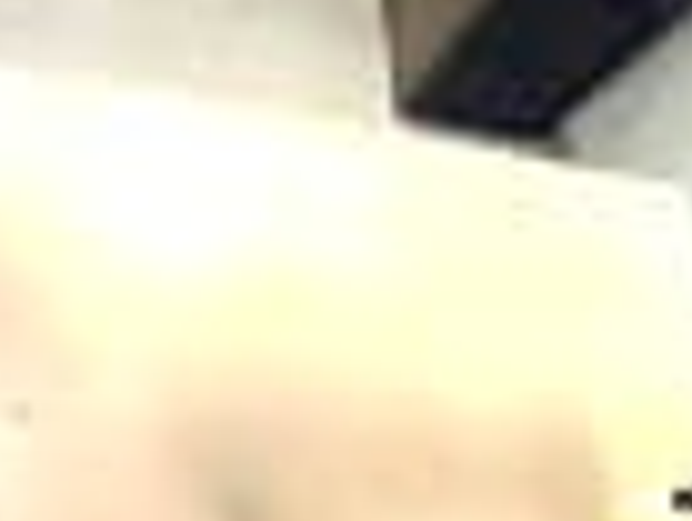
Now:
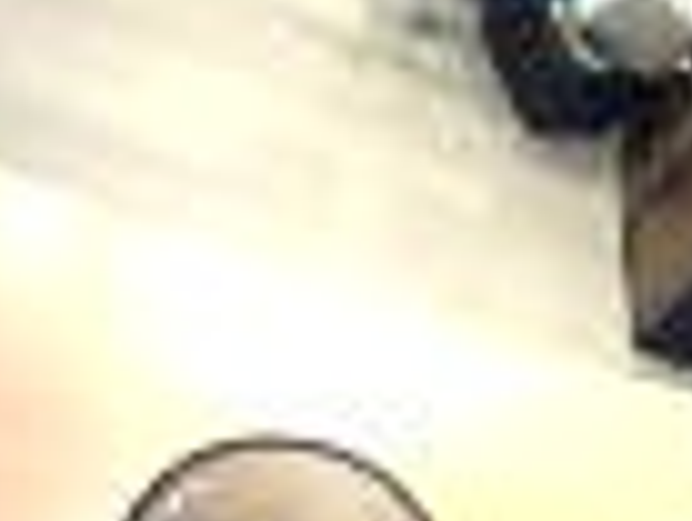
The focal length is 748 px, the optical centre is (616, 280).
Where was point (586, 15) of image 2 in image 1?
out of view
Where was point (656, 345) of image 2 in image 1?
[420, 108]
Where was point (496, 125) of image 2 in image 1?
out of view
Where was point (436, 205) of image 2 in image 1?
out of view
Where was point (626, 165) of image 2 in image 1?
out of view
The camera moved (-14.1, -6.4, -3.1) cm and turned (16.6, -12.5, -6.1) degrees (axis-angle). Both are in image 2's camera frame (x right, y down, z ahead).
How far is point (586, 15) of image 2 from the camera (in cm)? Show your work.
Match in image 1: out of view, so can't triangulate
Depth by eye ≈ 180.1 cm
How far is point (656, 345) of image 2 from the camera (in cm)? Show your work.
Match in image 1: (420, 108)
Lens distortion: small
With the camera's turn undone = (420, 108) rotated by (-16.6, 12.5, 6.1) degrees = (598, 320)
Parallax in x = 598 − 656 = -58 px
Pixels from centre = 598 − 616 = -18 px
Depth = (focal length × move right − pixels from centre × move ahead) ÷ parallax = (748 × (-14.1) − (-18) × (-3.1)) ÷ (-58) = (-10546.8 − 55.8) ÷ (-58) = -10602.6 ÷ (-58) = 182.8 cm
